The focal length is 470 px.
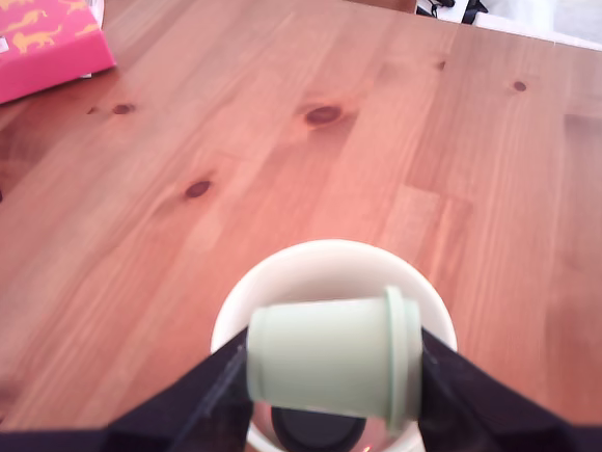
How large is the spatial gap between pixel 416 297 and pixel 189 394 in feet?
0.34

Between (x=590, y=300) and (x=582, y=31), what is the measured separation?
1744 mm

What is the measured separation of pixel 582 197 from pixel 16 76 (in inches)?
15.36

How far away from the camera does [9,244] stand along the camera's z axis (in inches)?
10.89

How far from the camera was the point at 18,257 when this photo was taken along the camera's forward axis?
27.2cm

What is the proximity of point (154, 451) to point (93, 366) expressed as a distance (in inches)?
7.45

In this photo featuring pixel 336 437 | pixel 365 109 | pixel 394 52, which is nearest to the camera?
pixel 336 437

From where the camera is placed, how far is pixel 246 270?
26.4cm

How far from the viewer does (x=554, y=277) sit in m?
0.26

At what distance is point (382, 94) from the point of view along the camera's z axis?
1.168 feet

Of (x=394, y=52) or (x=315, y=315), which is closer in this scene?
(x=315, y=315)

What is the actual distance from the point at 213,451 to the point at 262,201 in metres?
0.21

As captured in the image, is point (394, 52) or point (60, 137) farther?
point (394, 52)

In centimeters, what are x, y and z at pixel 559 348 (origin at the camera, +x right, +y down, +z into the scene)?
(13.1, 6.2, 23.5)

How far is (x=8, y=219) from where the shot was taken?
288mm

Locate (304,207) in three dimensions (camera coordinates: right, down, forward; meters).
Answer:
(0.002, -0.012, 0.292)

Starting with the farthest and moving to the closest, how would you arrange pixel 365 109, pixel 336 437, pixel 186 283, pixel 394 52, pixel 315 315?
pixel 394 52, pixel 365 109, pixel 186 283, pixel 336 437, pixel 315 315

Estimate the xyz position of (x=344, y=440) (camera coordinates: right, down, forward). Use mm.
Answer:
(16, 77, 168)

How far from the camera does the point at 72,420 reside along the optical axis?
0.716 feet

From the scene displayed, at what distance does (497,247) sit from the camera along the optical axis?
0.27m

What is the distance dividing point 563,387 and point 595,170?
0.16 m

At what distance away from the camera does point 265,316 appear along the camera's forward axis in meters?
0.12
